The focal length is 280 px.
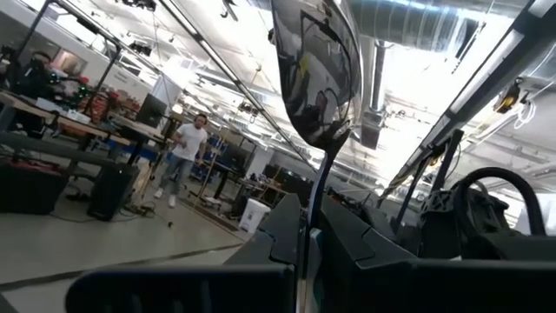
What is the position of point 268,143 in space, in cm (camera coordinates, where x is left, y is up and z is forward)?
(22.2, 30.3, 567.1)

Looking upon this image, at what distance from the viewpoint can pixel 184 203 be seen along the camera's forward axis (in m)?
5.369

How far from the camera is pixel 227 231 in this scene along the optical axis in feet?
16.413

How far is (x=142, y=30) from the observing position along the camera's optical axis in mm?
4984

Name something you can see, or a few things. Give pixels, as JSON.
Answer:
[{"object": "spoon", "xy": [314, 83]}]

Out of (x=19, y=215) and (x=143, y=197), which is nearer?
(x=19, y=215)

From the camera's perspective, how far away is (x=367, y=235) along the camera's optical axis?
7.1cm

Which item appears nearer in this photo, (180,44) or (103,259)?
(103,259)

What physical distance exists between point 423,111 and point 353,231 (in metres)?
4.203

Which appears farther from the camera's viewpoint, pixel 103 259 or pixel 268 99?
pixel 268 99

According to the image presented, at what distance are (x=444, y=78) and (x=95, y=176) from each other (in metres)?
4.203

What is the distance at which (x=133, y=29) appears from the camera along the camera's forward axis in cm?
503.0

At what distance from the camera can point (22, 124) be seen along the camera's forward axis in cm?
263.9

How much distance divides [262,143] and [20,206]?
3863mm

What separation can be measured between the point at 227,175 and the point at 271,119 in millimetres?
1436

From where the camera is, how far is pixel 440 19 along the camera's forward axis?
1886 millimetres

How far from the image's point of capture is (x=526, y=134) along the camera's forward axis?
11.344 ft

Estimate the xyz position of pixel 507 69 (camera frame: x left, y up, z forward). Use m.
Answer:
(-1.167, 0.455, 1.424)
